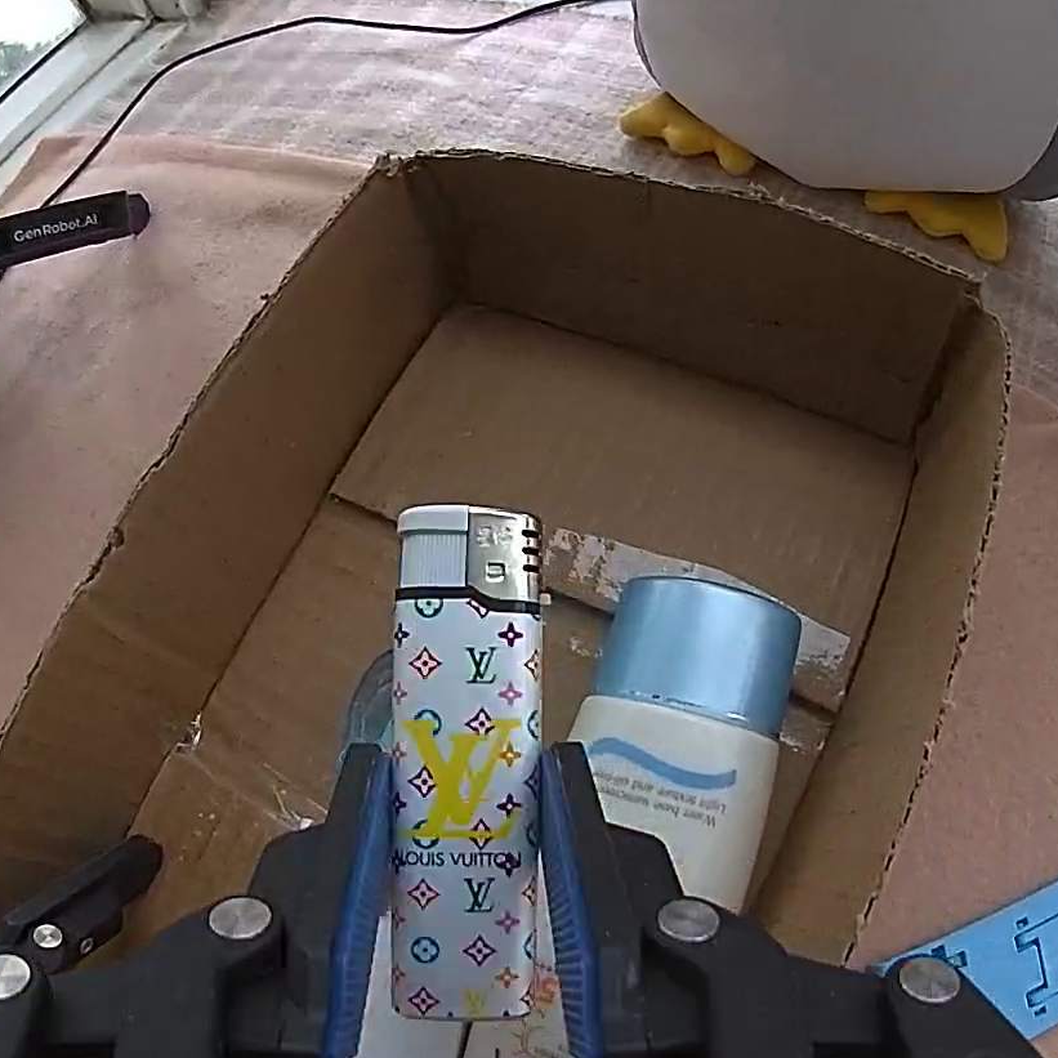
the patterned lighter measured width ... 21 mm.
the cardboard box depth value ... 215 mm.
